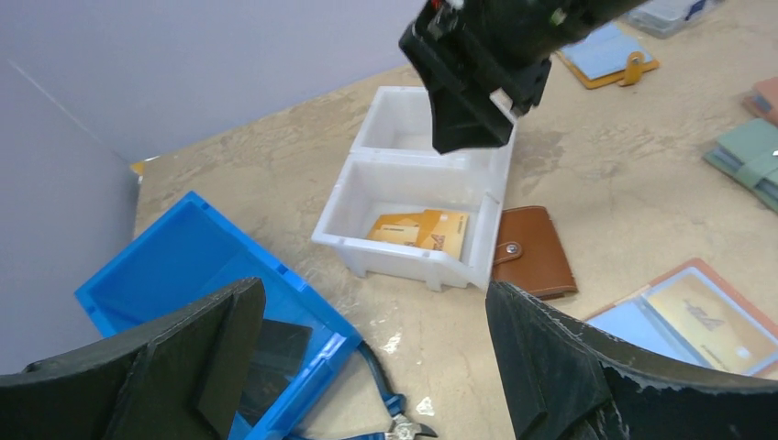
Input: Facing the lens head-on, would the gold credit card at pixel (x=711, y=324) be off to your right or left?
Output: Left
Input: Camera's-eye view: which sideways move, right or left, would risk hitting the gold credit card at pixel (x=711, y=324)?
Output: Right
